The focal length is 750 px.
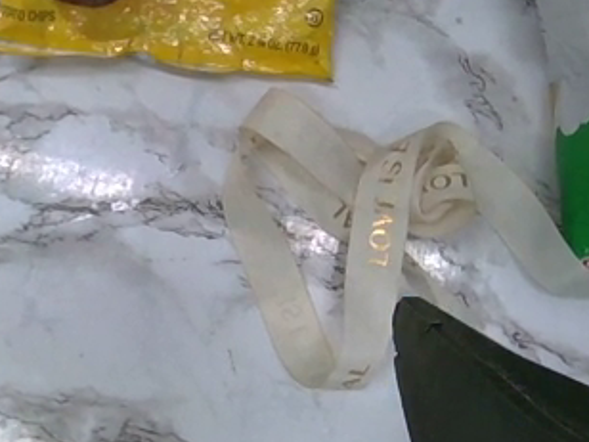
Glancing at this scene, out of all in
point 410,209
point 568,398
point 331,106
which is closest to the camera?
point 568,398

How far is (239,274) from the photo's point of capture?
0.38m

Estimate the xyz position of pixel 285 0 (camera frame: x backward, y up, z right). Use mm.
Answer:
(-366, 107, -5)

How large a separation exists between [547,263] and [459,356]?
272 mm

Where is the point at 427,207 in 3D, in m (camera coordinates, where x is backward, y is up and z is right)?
(-0.352, 0.006, 0.060)

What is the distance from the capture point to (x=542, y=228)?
0.37 meters

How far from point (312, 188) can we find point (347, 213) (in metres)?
0.02

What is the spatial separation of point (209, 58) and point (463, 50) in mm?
128

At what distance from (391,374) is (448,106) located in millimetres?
136

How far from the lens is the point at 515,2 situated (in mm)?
391

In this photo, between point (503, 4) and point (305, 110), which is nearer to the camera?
point (305, 110)

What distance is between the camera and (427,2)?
15.28 inches

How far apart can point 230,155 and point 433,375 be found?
0.869 feet

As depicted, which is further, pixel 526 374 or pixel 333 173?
pixel 333 173

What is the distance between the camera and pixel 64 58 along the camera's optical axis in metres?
0.38

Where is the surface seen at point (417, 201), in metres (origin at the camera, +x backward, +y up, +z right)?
(-0.353, 0.009, 0.056)

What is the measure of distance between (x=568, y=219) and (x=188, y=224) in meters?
0.18

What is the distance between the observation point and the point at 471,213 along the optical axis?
35.5 centimetres

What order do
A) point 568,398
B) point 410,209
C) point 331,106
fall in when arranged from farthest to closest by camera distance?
point 331,106 → point 410,209 → point 568,398

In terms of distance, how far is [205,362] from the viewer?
0.37 m

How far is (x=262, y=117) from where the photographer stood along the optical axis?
35.9cm

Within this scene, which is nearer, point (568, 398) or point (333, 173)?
point (568, 398)

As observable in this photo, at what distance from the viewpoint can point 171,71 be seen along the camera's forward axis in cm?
38.0
